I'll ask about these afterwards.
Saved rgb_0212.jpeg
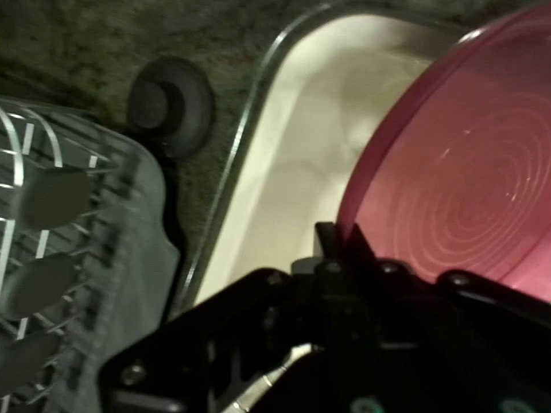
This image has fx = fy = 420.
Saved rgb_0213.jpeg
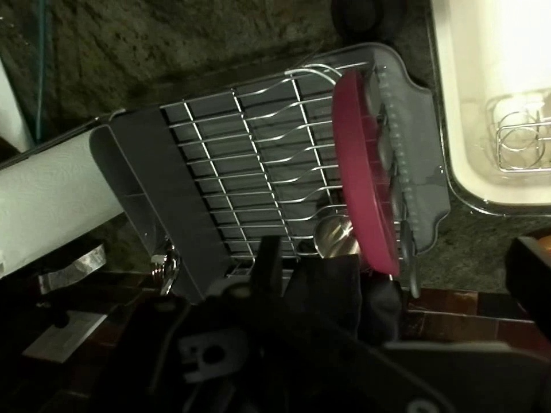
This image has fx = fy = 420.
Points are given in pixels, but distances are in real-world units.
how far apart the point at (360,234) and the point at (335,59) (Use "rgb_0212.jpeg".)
205 mm.
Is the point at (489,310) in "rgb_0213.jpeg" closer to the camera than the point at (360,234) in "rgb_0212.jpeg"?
No.
